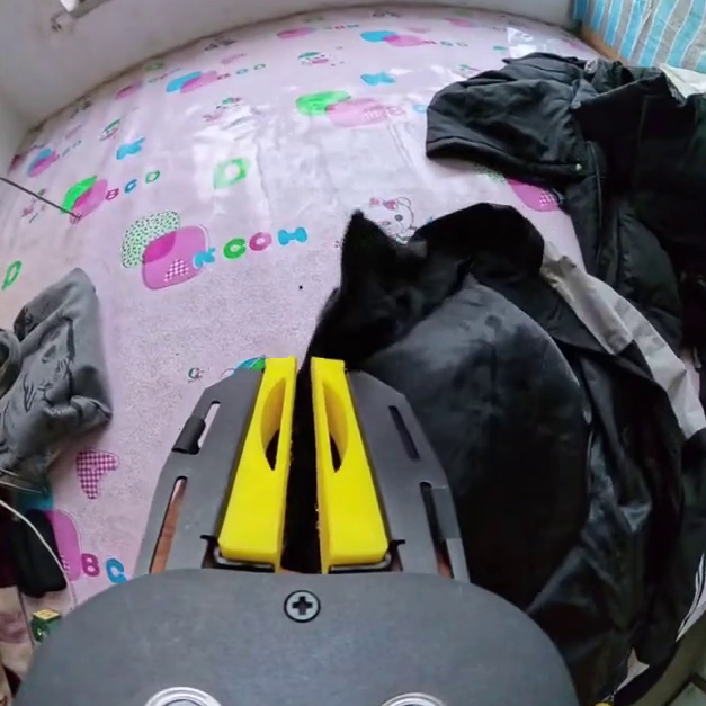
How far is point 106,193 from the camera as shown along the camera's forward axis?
0.572 m

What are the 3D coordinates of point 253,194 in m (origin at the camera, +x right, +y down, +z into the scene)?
(-0.173, -0.297, 0.527)

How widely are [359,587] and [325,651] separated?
0.045 feet

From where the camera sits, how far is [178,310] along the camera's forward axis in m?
0.455

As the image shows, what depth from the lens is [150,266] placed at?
1.596 feet

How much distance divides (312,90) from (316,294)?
61.1cm

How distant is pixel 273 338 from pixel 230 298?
0.101 metres

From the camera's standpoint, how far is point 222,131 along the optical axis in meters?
0.607

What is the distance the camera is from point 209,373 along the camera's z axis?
0.421 m

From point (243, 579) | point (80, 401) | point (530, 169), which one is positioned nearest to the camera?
point (243, 579)

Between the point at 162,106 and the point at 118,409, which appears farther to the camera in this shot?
the point at 162,106

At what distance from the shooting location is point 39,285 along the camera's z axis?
0.495 meters

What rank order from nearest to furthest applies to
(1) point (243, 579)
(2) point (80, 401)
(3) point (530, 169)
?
(1) point (243, 579), (2) point (80, 401), (3) point (530, 169)

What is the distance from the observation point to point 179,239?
1.649 feet

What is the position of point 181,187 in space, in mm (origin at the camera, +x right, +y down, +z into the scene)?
(-344, -356, 549)

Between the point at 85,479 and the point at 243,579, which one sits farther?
the point at 85,479

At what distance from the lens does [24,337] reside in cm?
40.0

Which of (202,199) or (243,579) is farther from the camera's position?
(202,199)

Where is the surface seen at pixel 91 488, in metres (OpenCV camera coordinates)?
(-0.408, 0.217, 0.360)

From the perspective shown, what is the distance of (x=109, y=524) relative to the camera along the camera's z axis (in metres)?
0.344

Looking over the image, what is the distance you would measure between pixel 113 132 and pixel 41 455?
3.260ft

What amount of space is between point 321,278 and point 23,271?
813 mm

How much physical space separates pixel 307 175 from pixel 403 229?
21.4 cm
